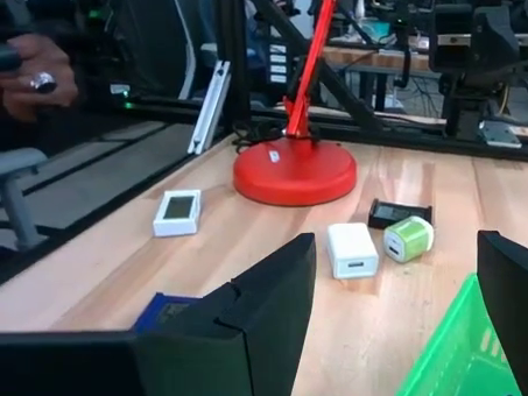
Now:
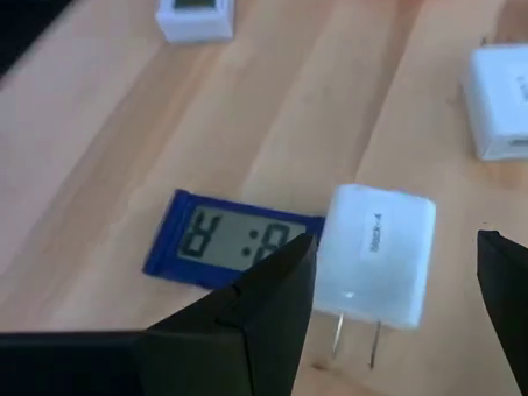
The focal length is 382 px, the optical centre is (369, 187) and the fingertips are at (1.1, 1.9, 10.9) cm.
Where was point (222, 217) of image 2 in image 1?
[182, 305]
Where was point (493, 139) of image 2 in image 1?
[338, 261]
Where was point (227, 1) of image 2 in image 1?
[196, 214]
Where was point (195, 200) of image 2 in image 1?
[167, 299]
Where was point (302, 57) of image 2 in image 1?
[237, 240]
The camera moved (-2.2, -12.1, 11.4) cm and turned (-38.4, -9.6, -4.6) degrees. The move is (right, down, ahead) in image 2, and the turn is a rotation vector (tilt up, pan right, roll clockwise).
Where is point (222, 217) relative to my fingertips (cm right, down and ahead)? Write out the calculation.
Same point in image 1: (182, 305)
Lens distortion: small
With the camera's turn undone = (182, 305) rotated by (38.4, 9.6, 4.6) degrees = (255, 26)
Shift in y = 26 - 217 = -191 px
Pixels from centre = 26 - 187 = -161 px
Depth = (focal length * move down - pixels from centre * move ahead) / shift = (382 * (-12.1) - (-161) * 11.4) / (-191) = (-4622.2 - (-1835.4)) / (-191) = -2786.8 / (-191) = 14.6 cm
Right of the camera = (x - centre x) * depth / focal length = (222 - 369) * 14.6 / 382 = -5.6 cm
Down from the camera = (y - centre y) * depth / focal length = (217 - 187) * 14.6 / 382 = 1.1 cm
From the fingertips = (right, down, depth) - fingertips = (-5.6, 1.1, 14.6) - (1.1, 1.9, 10.9) = (-6.7, -0.8, 3.7) cm
If I closed now, would that point be between the fingertips? no
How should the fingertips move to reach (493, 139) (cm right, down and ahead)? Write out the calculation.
Same point in image 1: (338, 261)
Lens distortion: small
With the camera's turn undone = (338, 261) rotated by (38.4, 9.6, 4.6) degrees = (410, -12)
Shift in y = -12 - 139 = -151 px
Pixels from centre = -12 - 187 = -199 px
Depth = (focal length * move down - pixels from centre * move ahead) / shift = (382 * (-12.1) - (-199) * 11.4) / (-151) = (-4622.2 - (-2268.6)) / (-151) = -2353.6 / (-151) = 15.6 cm
Right of the camera = (x - centre x) * depth / focal length = (493 - 369) * 15.6 / 382 = 5.1 cm
Down from the camera = (y - centre y) * depth / focal length = (139 - 187) * 15.6 / 382 = -2.0 cm
From the fingertips = (right, down, depth) - fingertips = (5.1, -2.0, 15.6) - (1.1, 1.9, 10.9) = (4.0, -3.9, 4.7) cm
If I closed now, would that point be between the fingertips? no
